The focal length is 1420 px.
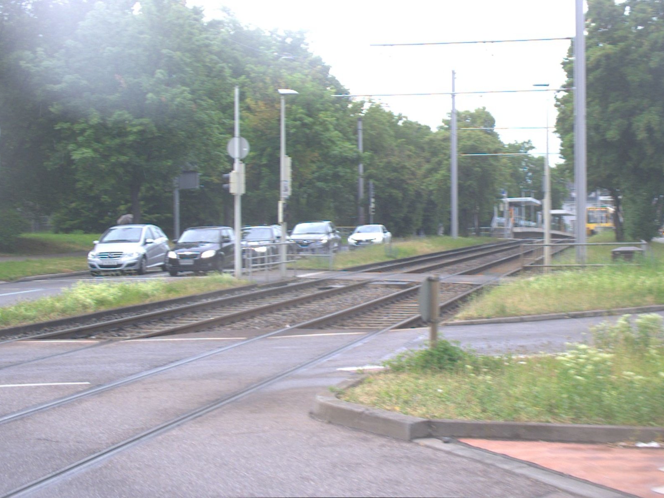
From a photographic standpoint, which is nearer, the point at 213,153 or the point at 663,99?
the point at 663,99

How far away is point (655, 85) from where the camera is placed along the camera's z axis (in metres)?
51.0

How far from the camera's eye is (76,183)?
191 feet

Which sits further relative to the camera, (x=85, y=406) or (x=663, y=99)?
(x=663, y=99)

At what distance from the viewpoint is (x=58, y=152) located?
62764 mm

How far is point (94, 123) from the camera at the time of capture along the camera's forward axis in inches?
2124

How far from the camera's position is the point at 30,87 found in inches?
2278

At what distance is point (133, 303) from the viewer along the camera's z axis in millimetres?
26219

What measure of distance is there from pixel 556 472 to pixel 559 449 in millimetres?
830

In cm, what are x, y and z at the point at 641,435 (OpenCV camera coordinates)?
(203, 121, 931)

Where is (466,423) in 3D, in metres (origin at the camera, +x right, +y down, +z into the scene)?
(0.94, 1.21, 9.95)

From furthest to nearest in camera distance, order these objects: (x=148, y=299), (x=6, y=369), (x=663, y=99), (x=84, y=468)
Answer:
(x=663, y=99), (x=148, y=299), (x=6, y=369), (x=84, y=468)

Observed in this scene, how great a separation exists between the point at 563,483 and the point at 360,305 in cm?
2230

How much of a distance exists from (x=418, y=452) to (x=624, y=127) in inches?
1730

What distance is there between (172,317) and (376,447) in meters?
16.0

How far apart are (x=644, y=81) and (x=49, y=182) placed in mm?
24181

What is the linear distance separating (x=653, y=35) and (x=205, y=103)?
17438mm

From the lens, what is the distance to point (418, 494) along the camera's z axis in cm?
803

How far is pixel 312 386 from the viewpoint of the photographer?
44.8ft

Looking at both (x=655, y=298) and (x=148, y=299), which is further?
(x=148, y=299)

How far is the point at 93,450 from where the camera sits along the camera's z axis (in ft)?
33.2

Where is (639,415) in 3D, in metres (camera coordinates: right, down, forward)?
(2.06, 1.11, 9.52)

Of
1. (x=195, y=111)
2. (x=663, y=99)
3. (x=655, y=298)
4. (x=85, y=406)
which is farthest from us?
(x=195, y=111)
